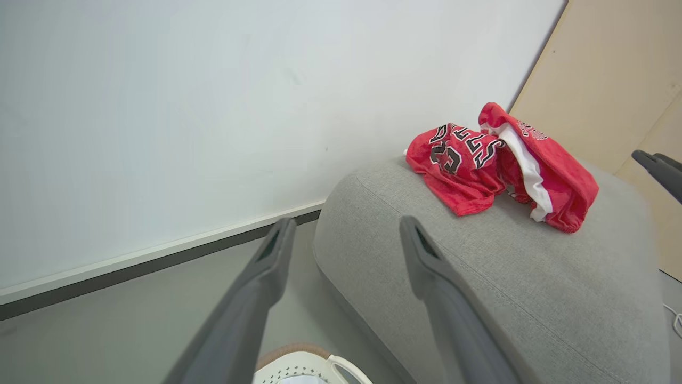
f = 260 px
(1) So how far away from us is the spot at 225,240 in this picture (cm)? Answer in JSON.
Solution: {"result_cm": 66.7}
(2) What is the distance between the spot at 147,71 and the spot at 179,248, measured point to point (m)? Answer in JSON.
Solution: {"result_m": 0.370}
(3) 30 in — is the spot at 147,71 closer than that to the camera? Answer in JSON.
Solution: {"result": true}
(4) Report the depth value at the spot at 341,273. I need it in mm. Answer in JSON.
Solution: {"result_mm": 515}
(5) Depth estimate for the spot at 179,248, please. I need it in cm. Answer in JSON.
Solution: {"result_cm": 58.5}
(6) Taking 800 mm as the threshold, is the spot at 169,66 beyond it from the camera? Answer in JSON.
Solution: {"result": false}
